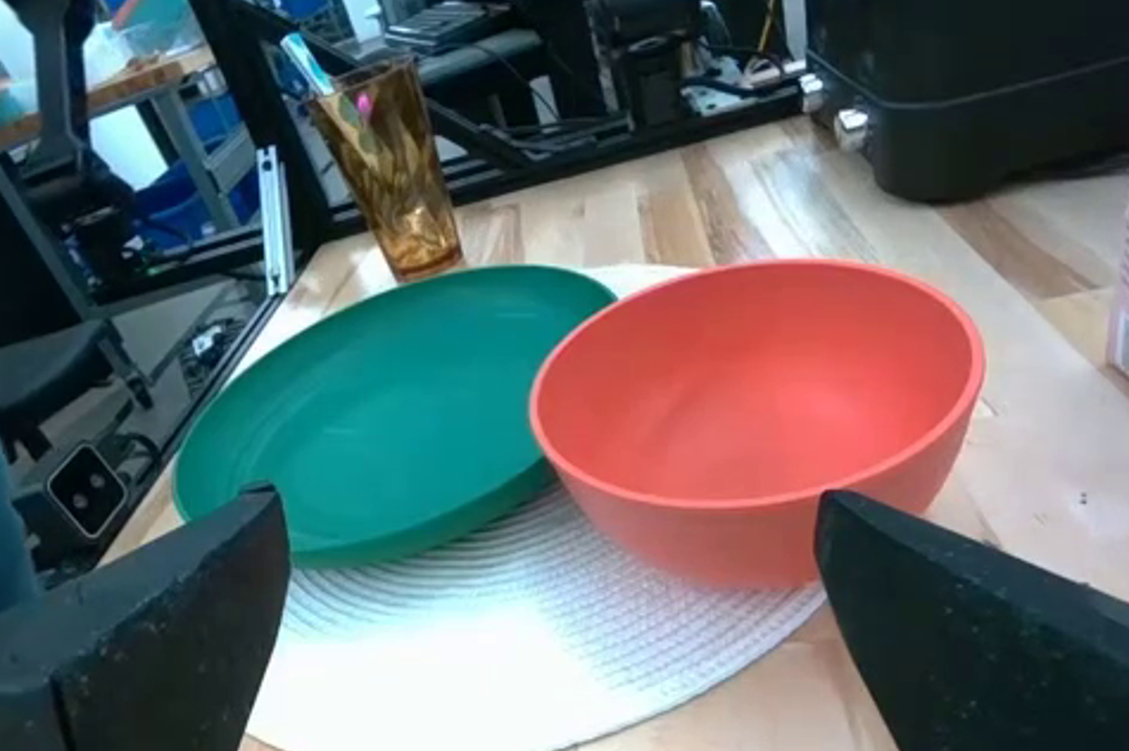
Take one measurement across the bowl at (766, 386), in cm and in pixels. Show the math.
True size ≈ 14.6 cm
Edges: (591, 518), (943, 296)
Size in the image = √((943 − 591)² + (518 − 296)²) = 416 px
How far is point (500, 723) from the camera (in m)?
0.260
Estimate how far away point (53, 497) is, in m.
0.410
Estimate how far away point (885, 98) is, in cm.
46.3
